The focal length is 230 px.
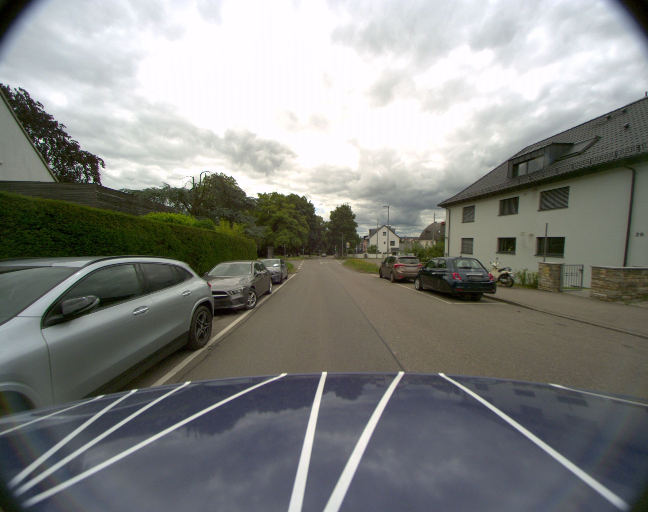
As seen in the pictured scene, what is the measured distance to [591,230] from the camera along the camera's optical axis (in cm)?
1147

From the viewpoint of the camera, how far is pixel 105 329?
7.39 ft

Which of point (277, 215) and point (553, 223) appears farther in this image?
point (277, 215)

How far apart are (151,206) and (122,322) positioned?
15331mm

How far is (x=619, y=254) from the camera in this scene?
34.3 ft

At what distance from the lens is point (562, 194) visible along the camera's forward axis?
42.0 feet

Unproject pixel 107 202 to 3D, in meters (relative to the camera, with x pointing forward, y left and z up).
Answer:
(10.77, 10.29, 2.63)

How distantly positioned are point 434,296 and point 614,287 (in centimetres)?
513

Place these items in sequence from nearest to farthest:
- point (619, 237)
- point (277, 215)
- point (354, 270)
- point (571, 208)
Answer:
point (619, 237) → point (571, 208) → point (354, 270) → point (277, 215)

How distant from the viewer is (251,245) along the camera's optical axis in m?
17.9

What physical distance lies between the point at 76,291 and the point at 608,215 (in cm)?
1816

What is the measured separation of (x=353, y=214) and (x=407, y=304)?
50734 mm

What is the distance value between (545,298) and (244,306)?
10.6 meters

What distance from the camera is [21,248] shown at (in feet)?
13.5

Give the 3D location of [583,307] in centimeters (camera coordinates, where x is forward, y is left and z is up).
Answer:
(707, -801, -153)

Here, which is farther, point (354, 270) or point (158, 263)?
point (354, 270)

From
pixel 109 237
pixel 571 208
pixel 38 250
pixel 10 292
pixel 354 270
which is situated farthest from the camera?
pixel 354 270

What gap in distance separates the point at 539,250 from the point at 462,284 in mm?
11375

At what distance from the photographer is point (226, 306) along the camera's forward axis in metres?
5.82

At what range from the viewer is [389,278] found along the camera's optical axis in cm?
1376

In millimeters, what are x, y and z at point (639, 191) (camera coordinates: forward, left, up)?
(9806, -13535, 2879)

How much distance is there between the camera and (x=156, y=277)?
128 inches

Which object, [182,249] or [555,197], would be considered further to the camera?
[555,197]
